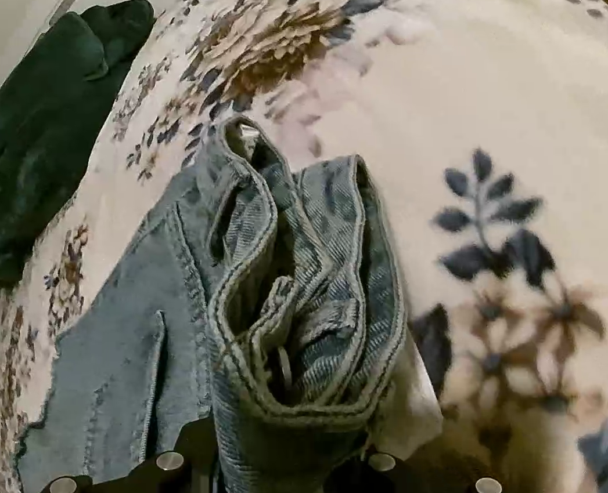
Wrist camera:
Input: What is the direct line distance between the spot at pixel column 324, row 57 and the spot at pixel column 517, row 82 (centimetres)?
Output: Roughly 17.7 cm
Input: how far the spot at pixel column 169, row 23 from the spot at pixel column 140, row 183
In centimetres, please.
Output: Roughly 65.7 cm
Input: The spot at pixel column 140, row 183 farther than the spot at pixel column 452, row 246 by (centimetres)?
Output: Roughly 28.0 cm
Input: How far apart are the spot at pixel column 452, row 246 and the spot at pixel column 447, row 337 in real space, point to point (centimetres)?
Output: Roughly 4.6 cm
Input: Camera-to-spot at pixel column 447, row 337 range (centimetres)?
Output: Roughly 15.9 cm
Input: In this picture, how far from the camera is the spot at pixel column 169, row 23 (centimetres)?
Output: Roughly 80.1 cm
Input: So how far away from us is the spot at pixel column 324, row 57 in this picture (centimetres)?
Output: Roughly 29.6 cm
